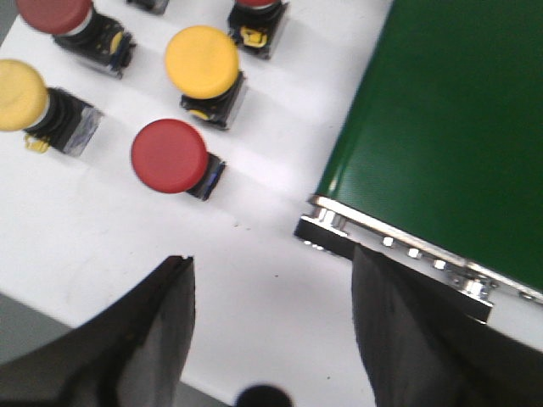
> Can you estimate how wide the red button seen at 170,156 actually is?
1.5 in
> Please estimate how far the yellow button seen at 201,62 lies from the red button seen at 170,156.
2.0 in
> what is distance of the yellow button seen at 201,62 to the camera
8.4 in
